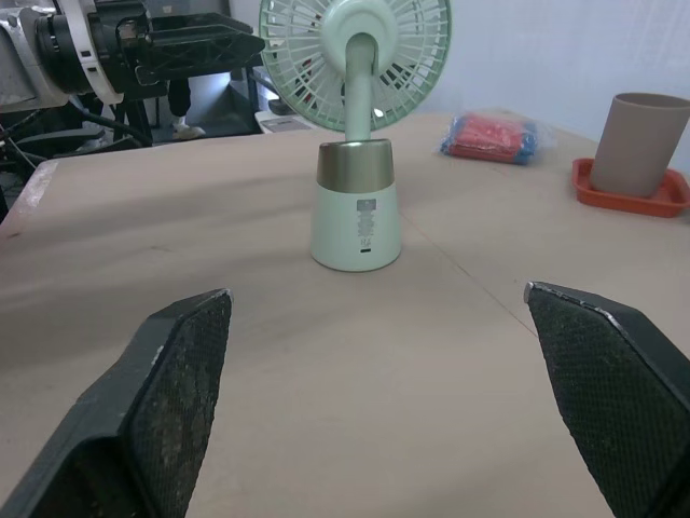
pixel (x=377, y=298) z-depth ... 32 cm.
less depth (the brown cup vs pixel (x=387, y=150)) ... Pixel (x=387, y=150).
